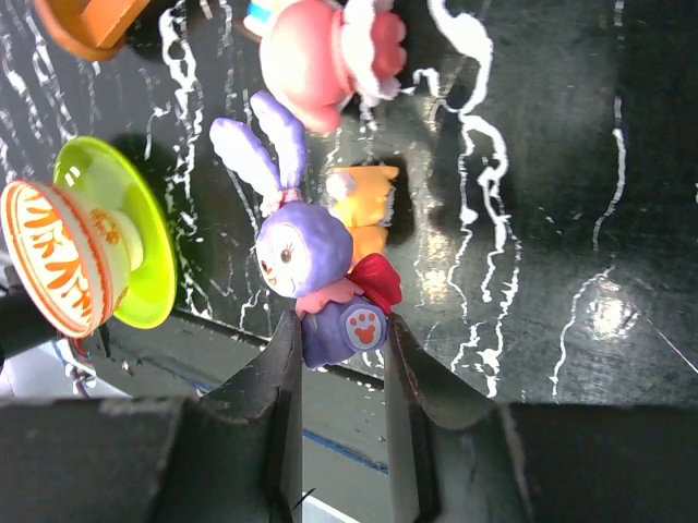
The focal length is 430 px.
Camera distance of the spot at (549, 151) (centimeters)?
About 15.9 cm
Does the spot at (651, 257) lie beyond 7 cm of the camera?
Yes
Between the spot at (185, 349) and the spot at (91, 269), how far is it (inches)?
About 4.4 in
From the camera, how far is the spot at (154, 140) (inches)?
About 11.2 in
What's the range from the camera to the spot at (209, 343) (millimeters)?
About 329 mm
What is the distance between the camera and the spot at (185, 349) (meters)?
About 0.351 m
